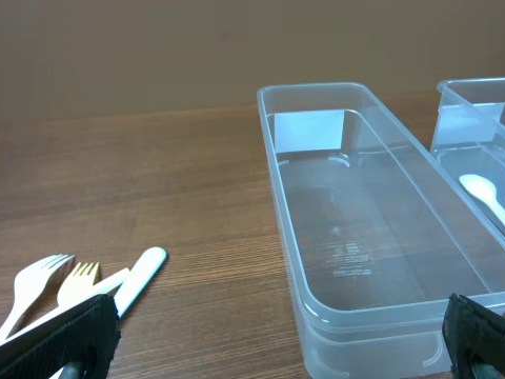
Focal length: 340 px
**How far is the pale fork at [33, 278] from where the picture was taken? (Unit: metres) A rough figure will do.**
0.29 meters.

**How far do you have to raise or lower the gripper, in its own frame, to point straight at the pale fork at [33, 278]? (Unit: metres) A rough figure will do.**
0.12 meters down.

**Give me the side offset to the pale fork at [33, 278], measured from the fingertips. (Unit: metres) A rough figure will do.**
0.21 meters left.

